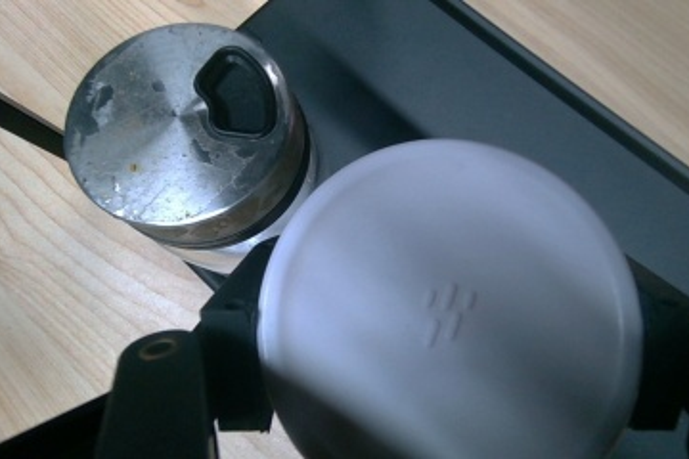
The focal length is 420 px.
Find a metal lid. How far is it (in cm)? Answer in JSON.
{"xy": [184, 134], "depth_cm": 9.6}
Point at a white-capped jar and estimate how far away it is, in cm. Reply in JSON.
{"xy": [446, 297], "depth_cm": 6.0}
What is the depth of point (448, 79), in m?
0.223
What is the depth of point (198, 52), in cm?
10.1
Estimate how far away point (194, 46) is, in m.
0.102
